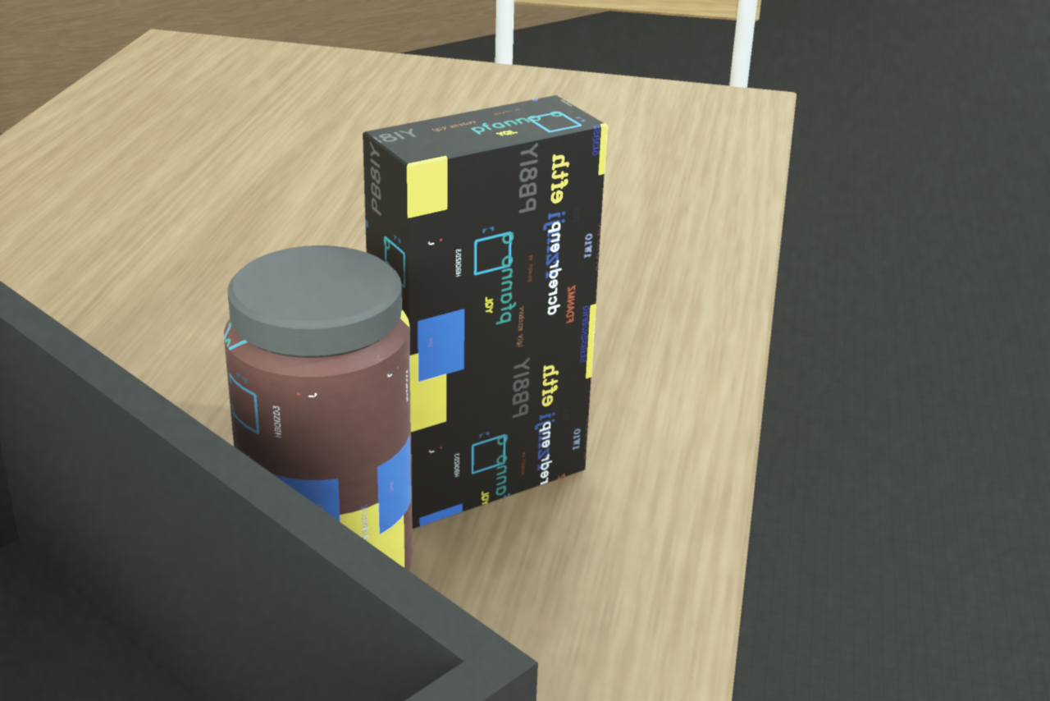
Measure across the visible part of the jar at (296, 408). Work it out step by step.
True size: about 6.7 cm
Edges: (230, 409), (410, 407)
Apparent size = sqrt((410 - 230)^2 + (409 - 407)^2) = 180 px
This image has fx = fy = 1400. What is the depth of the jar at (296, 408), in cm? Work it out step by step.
Depth = focal length * true size / apparent size = 1400 * 6.7 / 180 = 52.1 cm
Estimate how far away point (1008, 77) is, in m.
3.91
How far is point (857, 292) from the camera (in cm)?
277.9
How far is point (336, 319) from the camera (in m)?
0.49
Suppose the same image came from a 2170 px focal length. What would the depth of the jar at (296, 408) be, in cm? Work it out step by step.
Depth = focal length * true size / apparent size = 2170 * 6.7 / 180 = 80.8 cm
